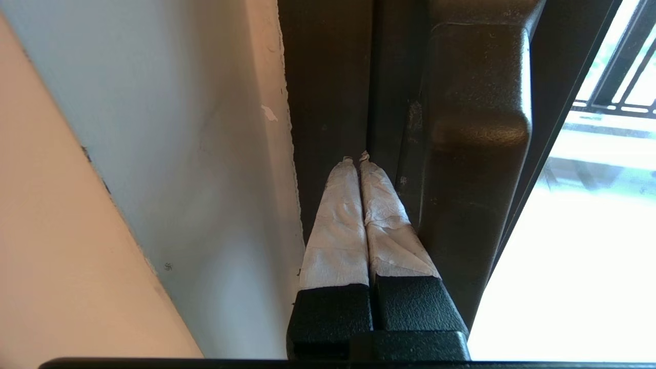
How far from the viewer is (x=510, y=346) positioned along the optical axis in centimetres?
105.0

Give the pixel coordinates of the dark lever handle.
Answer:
[476,128]

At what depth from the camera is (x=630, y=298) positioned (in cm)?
113.4

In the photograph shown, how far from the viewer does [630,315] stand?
1.093 metres

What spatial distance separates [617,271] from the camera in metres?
1.207

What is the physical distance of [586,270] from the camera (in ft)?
3.997

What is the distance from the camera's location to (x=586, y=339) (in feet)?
3.444

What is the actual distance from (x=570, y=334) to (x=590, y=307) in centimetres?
14.5

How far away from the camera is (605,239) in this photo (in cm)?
130.3

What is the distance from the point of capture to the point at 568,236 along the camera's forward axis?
1329 millimetres

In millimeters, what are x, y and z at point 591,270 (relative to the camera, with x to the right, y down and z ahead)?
(977, 305, 1217)

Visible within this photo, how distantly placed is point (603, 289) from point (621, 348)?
0.665 ft

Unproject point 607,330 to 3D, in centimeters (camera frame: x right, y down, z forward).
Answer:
(91.1, 46.2, 106.7)
